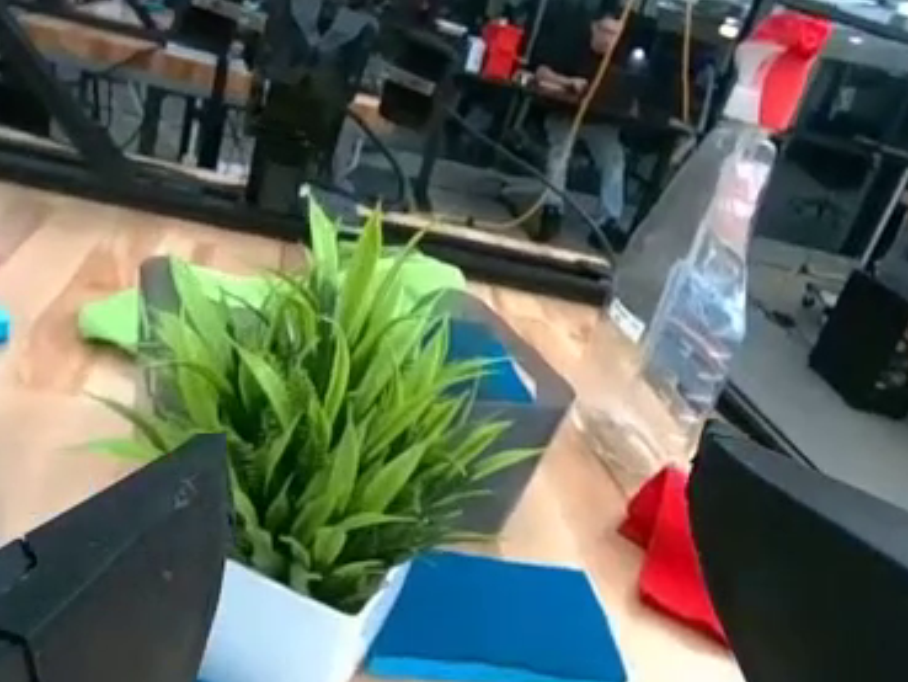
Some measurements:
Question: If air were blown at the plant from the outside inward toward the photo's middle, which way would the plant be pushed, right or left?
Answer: Right

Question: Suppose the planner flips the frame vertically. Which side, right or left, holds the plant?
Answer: Left

